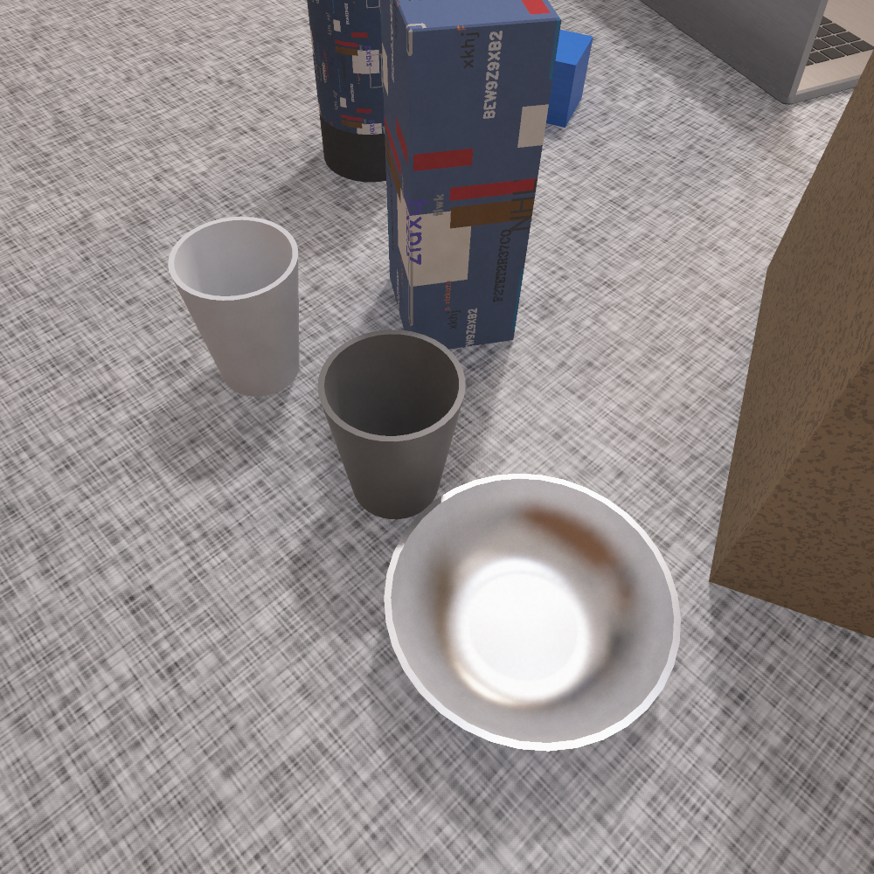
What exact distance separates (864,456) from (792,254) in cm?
21.1

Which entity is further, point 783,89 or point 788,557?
point 783,89

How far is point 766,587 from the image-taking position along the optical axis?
14.34 inches

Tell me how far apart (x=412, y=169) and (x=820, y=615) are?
296 mm

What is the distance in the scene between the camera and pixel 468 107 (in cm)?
34.3

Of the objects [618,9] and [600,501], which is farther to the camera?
[618,9]

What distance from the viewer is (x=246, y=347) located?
40.3 cm

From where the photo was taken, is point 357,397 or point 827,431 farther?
point 357,397

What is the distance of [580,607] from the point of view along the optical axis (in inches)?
14.34

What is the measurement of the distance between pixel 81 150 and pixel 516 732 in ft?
1.802

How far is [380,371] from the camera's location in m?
0.378

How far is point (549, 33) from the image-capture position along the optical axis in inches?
12.75

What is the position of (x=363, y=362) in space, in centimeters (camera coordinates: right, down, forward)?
(-3.7, -3.7, 36.9)

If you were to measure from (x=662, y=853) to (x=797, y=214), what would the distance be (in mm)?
381

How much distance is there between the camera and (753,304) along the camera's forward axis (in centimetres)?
50.3

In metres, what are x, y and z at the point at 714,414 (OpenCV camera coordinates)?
(0.166, -0.013, 0.445)

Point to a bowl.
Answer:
[532, 612]

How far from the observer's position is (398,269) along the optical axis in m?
0.457
